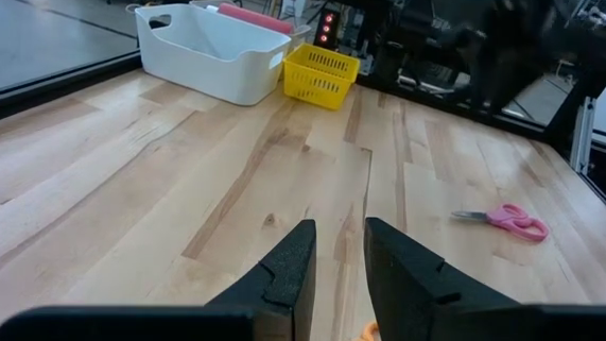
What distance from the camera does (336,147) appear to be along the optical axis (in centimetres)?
45.1

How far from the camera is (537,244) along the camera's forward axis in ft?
1.22

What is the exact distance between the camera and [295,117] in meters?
0.50

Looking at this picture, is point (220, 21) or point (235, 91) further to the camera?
point (220, 21)

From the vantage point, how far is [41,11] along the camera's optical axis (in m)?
3.05

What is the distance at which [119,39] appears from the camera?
2.91 m

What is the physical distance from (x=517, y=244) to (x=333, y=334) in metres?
0.25

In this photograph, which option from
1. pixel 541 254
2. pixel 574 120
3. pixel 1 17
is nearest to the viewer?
pixel 541 254

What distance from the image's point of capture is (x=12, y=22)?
2682mm

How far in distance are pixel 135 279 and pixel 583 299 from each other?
387mm

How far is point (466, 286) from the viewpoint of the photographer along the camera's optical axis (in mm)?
63

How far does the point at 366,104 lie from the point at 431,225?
311 millimetres

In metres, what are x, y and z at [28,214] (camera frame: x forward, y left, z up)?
(0.252, 0.201, -0.032)

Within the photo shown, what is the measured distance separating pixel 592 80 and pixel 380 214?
0.56 m

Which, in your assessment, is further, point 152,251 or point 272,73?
point 272,73

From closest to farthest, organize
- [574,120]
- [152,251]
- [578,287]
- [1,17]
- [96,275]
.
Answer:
[96,275] < [152,251] < [578,287] < [574,120] < [1,17]

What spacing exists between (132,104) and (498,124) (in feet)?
2.15

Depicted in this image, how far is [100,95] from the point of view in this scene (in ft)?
1.37

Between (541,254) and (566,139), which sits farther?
(566,139)

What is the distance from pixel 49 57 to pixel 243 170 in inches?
105.89

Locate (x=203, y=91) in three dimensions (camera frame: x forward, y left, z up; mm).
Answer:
(486, 140, 110)

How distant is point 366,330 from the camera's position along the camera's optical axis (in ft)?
0.77

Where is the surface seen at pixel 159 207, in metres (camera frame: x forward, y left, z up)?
(0.288, 0.120, -0.031)
